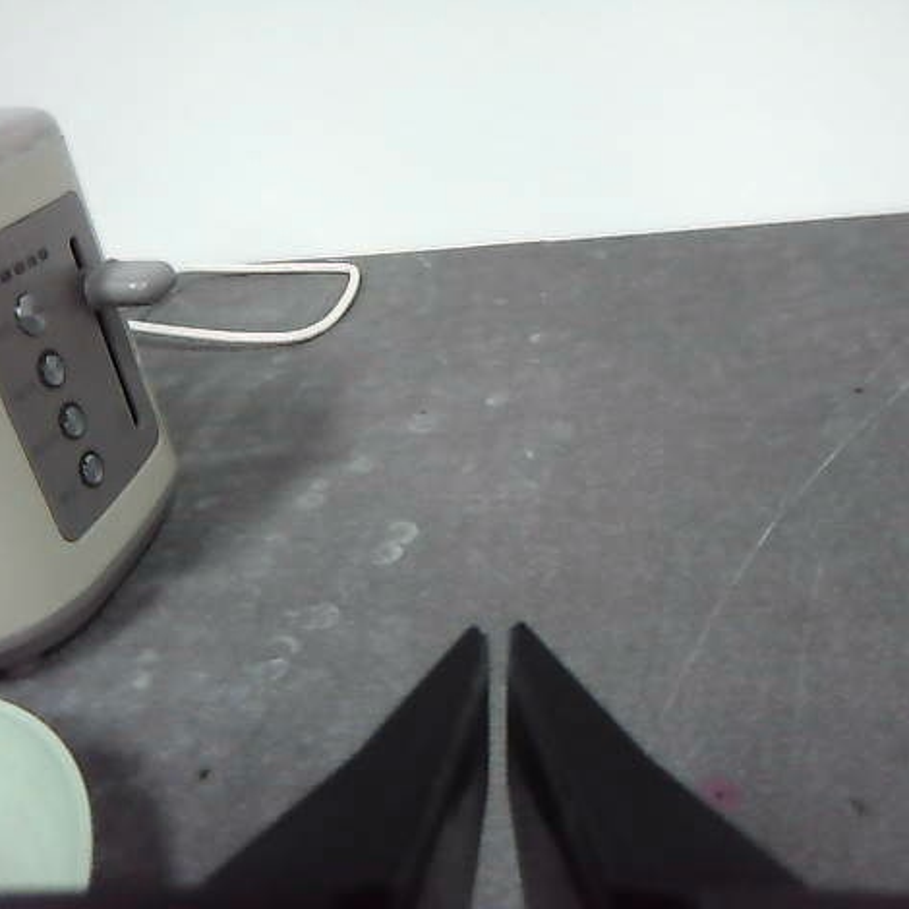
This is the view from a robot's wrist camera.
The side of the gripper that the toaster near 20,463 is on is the left.
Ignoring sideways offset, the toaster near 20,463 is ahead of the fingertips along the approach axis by 18 cm.
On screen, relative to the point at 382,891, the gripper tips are higher.
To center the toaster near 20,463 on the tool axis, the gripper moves 16 cm to the left and 4 cm down.
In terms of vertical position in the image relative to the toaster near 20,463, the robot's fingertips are further down.
